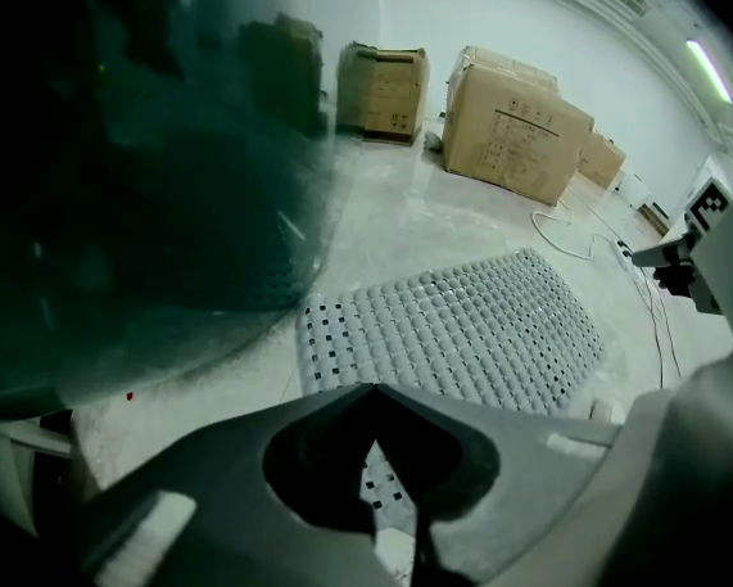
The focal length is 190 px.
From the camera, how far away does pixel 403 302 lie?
0.35 meters

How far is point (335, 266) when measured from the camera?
39.8 centimetres

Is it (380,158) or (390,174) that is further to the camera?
(380,158)

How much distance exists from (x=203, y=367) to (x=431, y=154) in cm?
123.7

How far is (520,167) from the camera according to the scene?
1.929 ft

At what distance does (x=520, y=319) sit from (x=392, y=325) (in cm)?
26.8

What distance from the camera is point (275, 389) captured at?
0.26 meters

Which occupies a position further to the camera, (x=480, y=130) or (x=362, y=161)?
(x=362, y=161)

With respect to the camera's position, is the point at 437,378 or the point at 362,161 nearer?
the point at 437,378

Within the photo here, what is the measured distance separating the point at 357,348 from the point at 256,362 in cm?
16.6

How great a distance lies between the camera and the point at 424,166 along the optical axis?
0.76 meters

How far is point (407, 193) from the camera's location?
59.4cm

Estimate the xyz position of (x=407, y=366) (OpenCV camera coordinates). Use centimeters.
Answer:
(6.3, 11.3, 28.5)

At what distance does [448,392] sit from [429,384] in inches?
1.26

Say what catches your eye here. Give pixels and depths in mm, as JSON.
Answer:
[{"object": "mat", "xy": [471, 330], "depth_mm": 317}]

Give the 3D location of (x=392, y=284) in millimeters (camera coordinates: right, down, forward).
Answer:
(49, -17, 371)

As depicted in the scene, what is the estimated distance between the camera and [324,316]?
322mm

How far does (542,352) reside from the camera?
0.946ft
